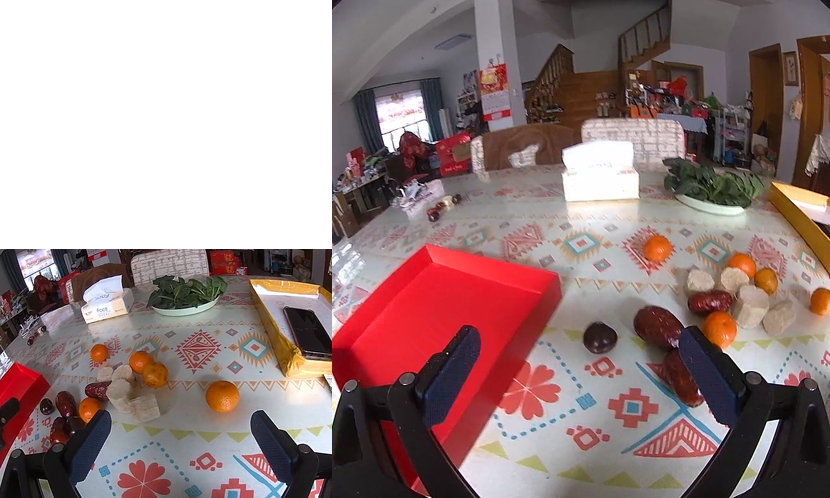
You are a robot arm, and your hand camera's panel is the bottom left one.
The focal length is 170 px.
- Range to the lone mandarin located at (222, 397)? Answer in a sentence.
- The depth of the lone mandarin located at (222, 397) is 6.5 inches.
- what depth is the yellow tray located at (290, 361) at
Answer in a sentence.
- The yellow tray located at (290, 361) is at a depth of 7.0 inches.
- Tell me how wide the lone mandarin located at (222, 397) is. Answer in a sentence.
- The width across the lone mandarin located at (222, 397) works out to 1.4 inches.
